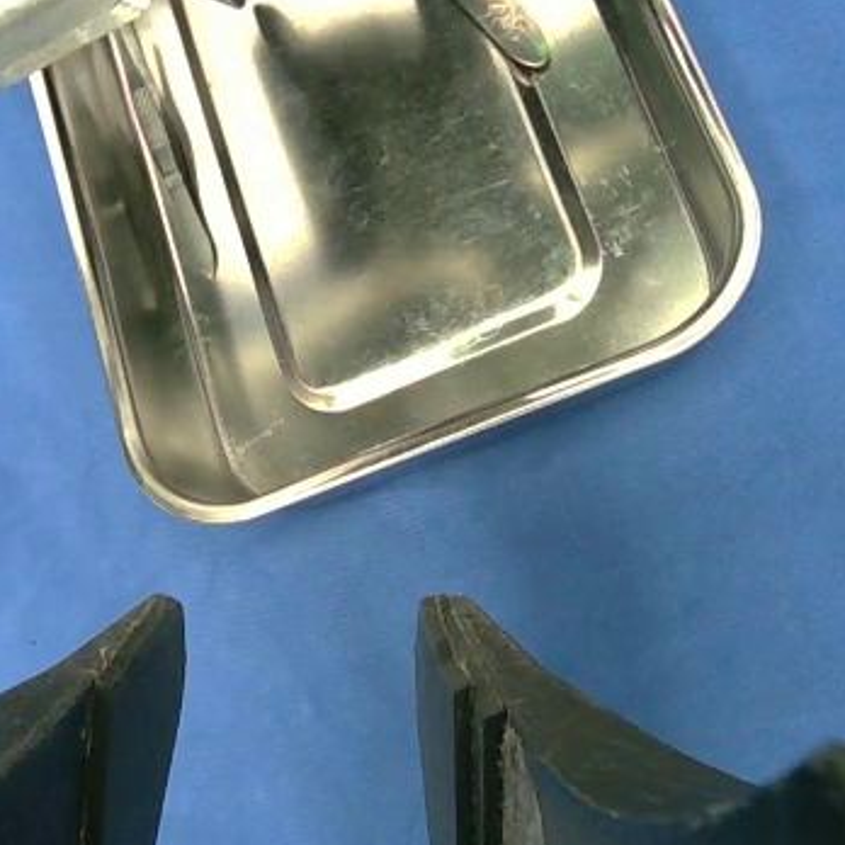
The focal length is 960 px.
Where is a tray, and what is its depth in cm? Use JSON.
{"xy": [365, 241], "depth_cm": 27.6}
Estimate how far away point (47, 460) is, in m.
0.303
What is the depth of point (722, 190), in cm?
20.7
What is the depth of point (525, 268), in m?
0.259
